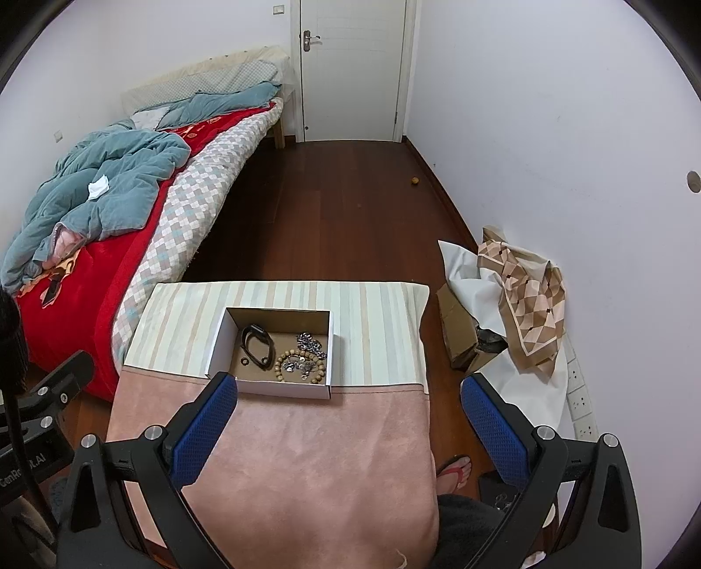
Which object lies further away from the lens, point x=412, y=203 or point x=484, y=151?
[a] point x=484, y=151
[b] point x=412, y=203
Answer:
[b] point x=412, y=203
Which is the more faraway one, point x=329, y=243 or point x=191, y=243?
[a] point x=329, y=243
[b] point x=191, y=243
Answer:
[a] point x=329, y=243
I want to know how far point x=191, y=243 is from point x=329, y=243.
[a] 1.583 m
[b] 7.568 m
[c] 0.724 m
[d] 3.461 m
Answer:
[c] 0.724 m
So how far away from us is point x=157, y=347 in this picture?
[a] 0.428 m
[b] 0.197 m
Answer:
[a] 0.428 m
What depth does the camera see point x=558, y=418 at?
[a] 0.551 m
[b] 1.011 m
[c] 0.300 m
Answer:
[a] 0.551 m
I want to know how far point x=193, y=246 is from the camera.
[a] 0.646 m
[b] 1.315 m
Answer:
[a] 0.646 m
